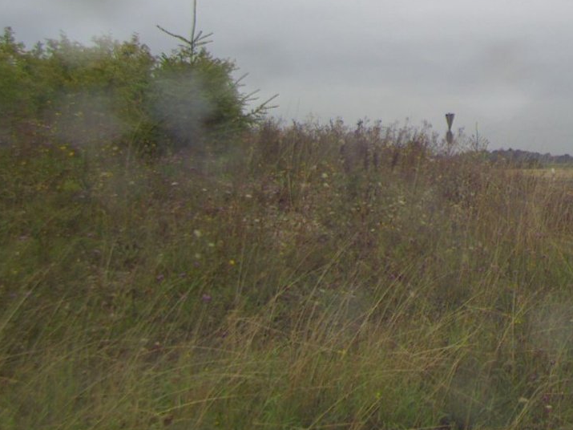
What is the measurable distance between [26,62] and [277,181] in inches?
205

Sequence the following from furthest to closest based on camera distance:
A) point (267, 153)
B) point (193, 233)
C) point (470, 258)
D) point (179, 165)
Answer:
1. point (267, 153)
2. point (179, 165)
3. point (470, 258)
4. point (193, 233)

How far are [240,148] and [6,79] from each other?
460 centimetres

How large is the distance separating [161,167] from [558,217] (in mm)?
4012

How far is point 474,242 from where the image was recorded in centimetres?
672

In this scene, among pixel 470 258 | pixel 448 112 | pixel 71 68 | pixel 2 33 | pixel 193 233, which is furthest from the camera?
pixel 448 112

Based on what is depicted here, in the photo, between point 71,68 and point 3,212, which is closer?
point 3,212

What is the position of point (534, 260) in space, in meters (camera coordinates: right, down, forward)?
(2.14, 0.41, 6.69)

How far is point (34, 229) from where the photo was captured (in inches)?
240

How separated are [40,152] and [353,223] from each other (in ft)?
9.14

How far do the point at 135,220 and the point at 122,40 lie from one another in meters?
8.53

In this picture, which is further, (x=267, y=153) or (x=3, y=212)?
(x=267, y=153)

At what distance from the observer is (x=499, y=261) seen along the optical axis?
259 inches

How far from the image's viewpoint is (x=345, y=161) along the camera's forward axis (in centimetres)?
908

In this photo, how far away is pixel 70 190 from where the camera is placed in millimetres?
7059

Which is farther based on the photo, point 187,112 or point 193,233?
point 187,112

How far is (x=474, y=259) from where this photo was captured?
21.5ft

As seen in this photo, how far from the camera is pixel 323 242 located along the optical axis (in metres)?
6.32

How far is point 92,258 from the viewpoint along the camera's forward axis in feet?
19.6

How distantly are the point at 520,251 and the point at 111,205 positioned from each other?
324cm

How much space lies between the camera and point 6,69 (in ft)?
36.5

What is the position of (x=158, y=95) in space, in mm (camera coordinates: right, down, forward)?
(-1220, -1150, 8262)

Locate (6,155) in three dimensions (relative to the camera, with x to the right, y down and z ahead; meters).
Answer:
(-2.36, -0.53, 7.64)
